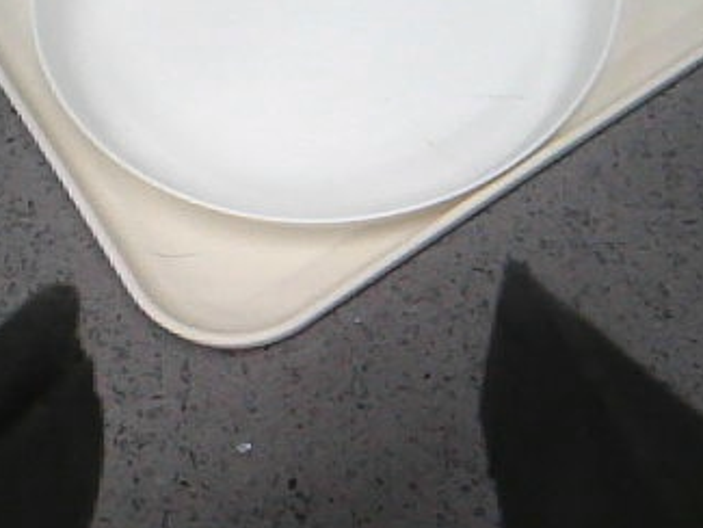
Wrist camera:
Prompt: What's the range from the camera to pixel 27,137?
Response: Around 325 mm.

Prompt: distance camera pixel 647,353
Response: I'd say 295 mm.

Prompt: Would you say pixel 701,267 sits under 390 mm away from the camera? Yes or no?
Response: yes

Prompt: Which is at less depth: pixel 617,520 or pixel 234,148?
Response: Pixel 617,520 is the nearer one.

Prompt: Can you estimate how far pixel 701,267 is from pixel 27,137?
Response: Roughly 203 mm.

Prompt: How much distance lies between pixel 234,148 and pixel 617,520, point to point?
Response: Somewhere around 240 mm.

